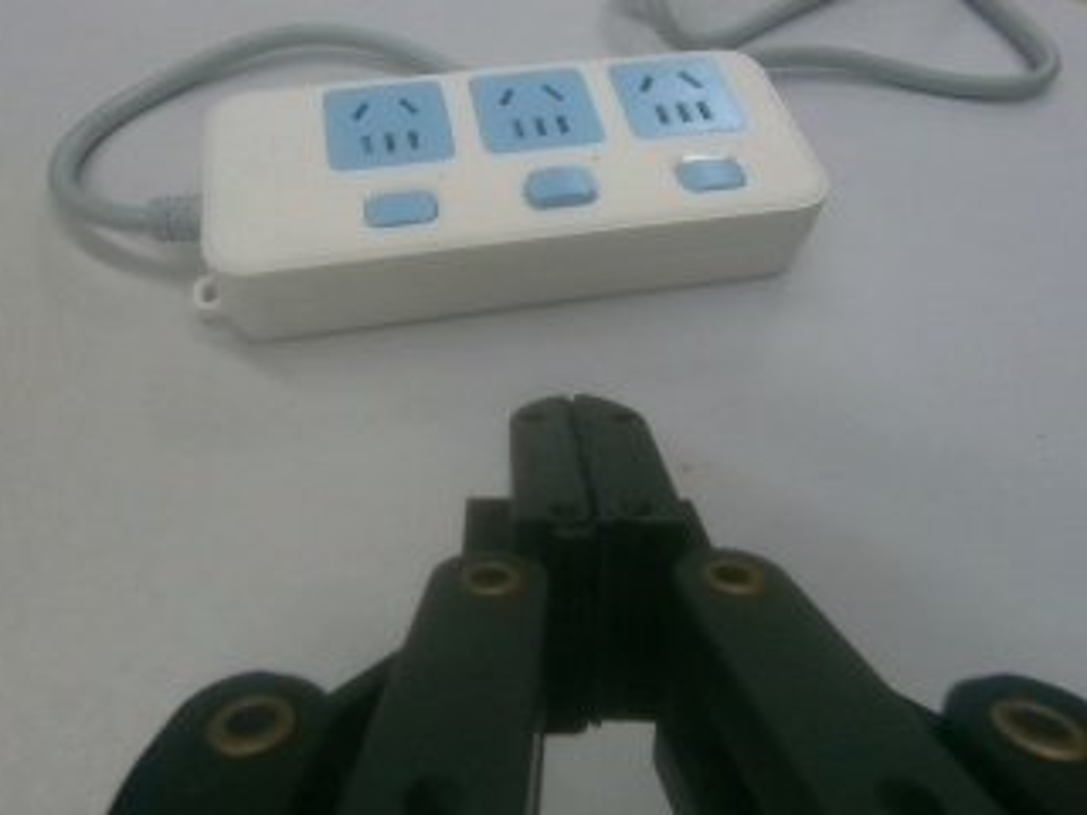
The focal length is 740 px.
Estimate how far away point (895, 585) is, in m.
0.17
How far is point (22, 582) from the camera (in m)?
0.17
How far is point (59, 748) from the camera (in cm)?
15.1
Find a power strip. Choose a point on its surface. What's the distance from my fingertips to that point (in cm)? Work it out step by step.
Where the fingertips would meet: pixel (563, 450), depth ~ 11.2 cm
Power strip: pixel (507, 181), depth ~ 19.6 cm
Forward = object depth - fingertip depth = 19.6 - 11.2 = 8.4 cm
Right of the fingertips ~ -0.8 cm
Down from the fingertips ~ -6.6 cm
Total distance = sqrt(forward**2 + right**2 + down**2) = sqrt(8.4**2 + (-0.8)**2 + (-6.6)**2) = 10.7 cm
